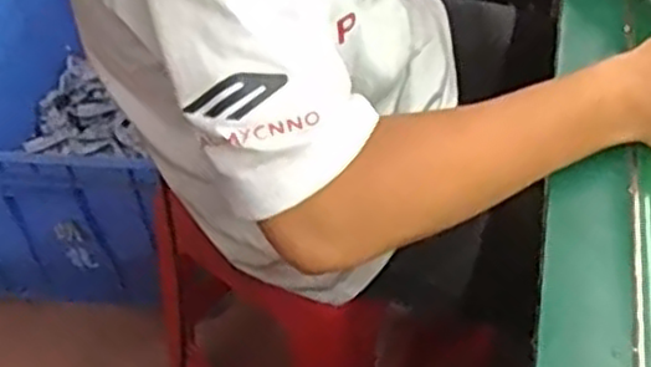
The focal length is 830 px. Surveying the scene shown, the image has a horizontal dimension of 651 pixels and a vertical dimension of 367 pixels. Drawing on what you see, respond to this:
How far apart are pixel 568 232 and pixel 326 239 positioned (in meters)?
0.148

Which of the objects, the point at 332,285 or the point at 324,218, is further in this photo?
the point at 332,285

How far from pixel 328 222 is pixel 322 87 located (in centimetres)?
7.8

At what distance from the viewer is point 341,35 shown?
23.13 inches

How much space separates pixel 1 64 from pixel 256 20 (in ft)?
3.893

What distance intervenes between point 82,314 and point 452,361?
0.803m

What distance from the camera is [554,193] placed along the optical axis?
1.721ft

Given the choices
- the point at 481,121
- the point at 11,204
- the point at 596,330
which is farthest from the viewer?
the point at 11,204

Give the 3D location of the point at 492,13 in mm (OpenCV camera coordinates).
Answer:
(205, -209, 1002)

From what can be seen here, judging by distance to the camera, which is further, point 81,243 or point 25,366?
point 25,366

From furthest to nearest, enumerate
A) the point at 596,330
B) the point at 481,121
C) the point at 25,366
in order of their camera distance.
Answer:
the point at 25,366, the point at 481,121, the point at 596,330

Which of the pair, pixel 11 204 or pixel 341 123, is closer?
pixel 341 123

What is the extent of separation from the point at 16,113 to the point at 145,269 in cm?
45.4

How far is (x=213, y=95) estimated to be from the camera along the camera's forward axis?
472 millimetres

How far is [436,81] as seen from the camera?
33.52 inches

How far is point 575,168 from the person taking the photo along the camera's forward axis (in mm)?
540

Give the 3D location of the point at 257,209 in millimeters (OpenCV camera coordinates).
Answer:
(-40, 15, 498)

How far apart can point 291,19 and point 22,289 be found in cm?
113.4

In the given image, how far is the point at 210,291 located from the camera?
4.235 feet

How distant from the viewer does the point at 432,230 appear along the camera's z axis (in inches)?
20.45

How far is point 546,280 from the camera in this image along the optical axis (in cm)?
47.6

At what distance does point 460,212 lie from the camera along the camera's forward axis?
52.3cm

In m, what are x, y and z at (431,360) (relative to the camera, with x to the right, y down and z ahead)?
(0.145, 0.238, 1.127)
